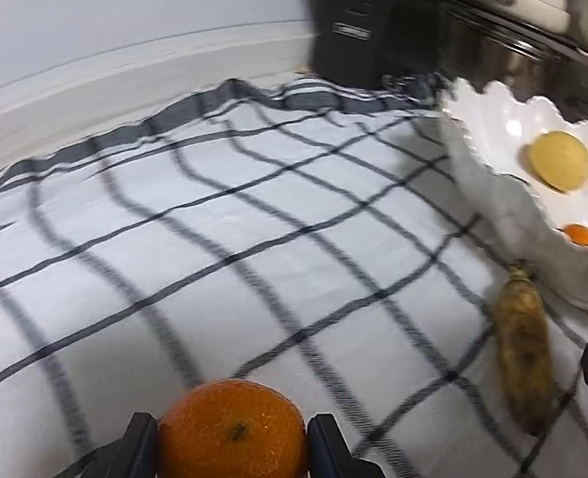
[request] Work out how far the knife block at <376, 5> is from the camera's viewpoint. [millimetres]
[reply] About 407 mm.
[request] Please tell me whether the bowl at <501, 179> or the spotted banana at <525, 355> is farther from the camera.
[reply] The bowl.
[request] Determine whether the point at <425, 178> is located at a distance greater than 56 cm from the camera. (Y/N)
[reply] N.
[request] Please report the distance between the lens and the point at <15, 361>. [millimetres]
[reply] About 162 mm.
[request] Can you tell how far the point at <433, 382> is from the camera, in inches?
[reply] About 7.3 in.
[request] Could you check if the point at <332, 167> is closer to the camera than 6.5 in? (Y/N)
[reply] N.
